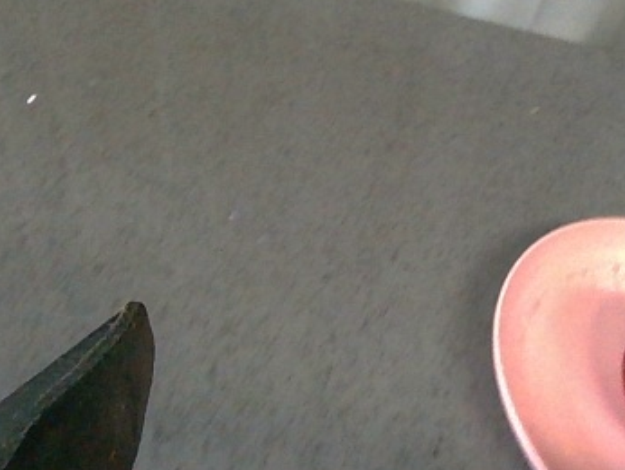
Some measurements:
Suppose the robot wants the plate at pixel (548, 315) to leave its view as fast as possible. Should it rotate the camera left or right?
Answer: left
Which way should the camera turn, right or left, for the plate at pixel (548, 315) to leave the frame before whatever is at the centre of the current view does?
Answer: left
